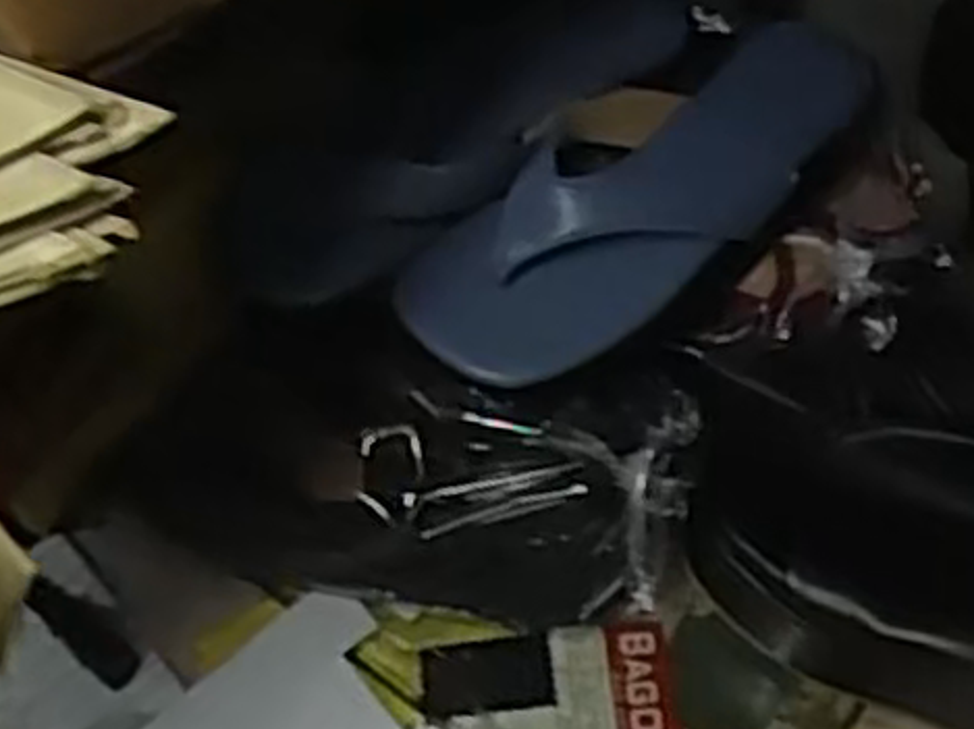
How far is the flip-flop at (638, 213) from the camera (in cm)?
62.9
